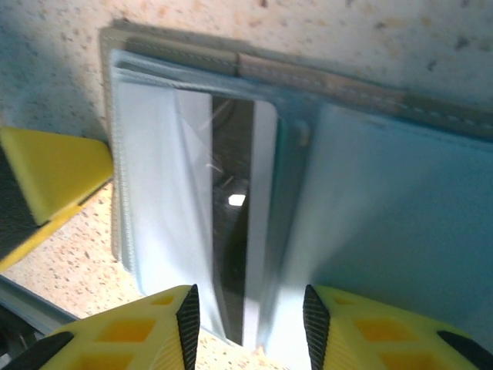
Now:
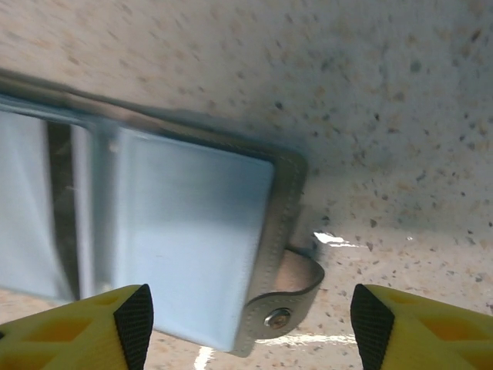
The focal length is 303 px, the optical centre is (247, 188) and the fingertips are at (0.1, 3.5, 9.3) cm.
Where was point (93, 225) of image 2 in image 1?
[270, 252]
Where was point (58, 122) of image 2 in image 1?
[228, 96]
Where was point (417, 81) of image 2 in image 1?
out of view
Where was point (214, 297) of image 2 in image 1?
out of view
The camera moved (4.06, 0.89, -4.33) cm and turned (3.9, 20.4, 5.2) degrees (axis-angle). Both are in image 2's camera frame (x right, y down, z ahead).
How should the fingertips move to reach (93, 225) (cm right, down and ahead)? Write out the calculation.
Match in image 1: (270, 252)
Lens distortion: small
With the camera's turn undone = (270, 252) rotated by (-3.9, -20.4, -5.2) degrees = (166, 279)
Parallax in x = 166 - 93 = 73 px
Pixels from centre = 166 - 247 = -81 px
Depth = (focal length * move right - pixels from centre * move ahead) / parallax = (303 * 4.06 - (-81) * (-4.33)) / 73 = (1230.18 - 350.73) / 73 = 879.45 / 73 = 12.0 cm
Right of the camera = (x - centre x) * depth / focal length = (93 - 247) * 12.0 / 303 = -6.1 cm
Down from the camera = (y - centre y) * depth / focal length = (225 - 188) * 12.0 / 303 = 1.5 cm
Offset = (right, down, depth) - fingertips = (-6.1, 1.5, 12.0) - (0.1, 3.5, 9.3) = (-6.2, -2.0, 2.7) cm
Between the fingers? no
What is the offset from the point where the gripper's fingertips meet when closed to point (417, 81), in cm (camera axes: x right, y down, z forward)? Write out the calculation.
Match in image 1: out of view, so can't triangulate
Estimated depth ≈ 10.0 cm
Right of the camera = (x - centre x) * depth / focal length = (417 - 247) * 10.0 / 303 = 5.6 cm
Down from the camera = (y - centre y) * depth / focal length = (81 - 188) * 10.0 / 303 = -3.5 cm
Offset = (right, down, depth) - fingertips = (5.6, -3.5, 10.0) - (0.1, 3.5, 9.3) = (5.5, -7.0, 0.7) cm
Between the fingers? no
